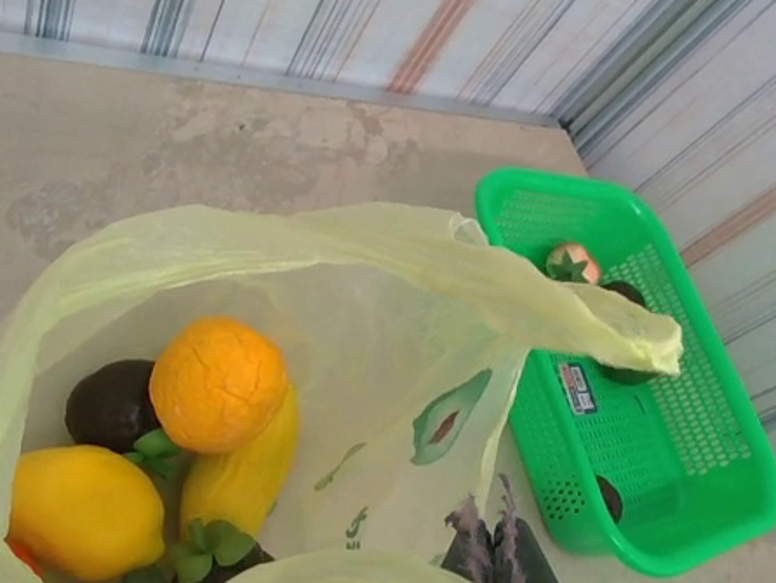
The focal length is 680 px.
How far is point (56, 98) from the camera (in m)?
0.50
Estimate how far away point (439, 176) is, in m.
0.72
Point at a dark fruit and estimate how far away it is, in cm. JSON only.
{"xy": [108, 413], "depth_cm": 37.4}
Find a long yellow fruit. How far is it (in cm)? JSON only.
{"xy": [232, 486], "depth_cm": 38.3}
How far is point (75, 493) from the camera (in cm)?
33.6
